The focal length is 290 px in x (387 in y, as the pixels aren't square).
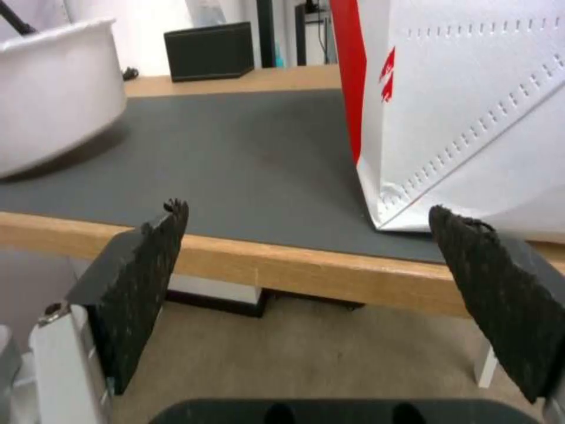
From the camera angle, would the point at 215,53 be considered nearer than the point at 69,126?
No

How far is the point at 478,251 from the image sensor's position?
93 mm

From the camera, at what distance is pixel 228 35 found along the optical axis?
709 mm

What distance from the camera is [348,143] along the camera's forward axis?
1.141 ft

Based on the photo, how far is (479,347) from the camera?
1013 mm

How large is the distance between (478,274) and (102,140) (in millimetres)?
508

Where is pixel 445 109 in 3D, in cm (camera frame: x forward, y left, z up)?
(18.3, -10.5, 4.8)

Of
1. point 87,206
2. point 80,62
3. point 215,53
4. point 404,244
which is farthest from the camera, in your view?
point 215,53

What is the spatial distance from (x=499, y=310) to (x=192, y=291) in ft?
4.279

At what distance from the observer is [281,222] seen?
0.241 metres

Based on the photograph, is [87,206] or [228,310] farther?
[228,310]

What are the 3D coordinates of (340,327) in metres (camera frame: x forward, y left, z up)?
(1.127, -0.228, -0.344)

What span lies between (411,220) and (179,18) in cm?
87.2

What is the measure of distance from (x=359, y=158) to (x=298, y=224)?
6.3cm

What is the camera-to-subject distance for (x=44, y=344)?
6.3 cm

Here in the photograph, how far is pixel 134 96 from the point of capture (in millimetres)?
684

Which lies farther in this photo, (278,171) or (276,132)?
(276,132)

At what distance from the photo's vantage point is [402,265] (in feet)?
0.672

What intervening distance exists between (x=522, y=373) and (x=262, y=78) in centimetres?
69.0

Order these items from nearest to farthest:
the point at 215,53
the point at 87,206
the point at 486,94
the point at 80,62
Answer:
the point at 486,94 < the point at 87,206 < the point at 80,62 < the point at 215,53

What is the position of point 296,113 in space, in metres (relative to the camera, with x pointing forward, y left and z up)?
(0.447, -0.023, 0.113)

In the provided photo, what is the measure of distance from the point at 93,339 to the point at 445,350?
1.188 metres

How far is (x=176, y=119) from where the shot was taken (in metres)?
0.490
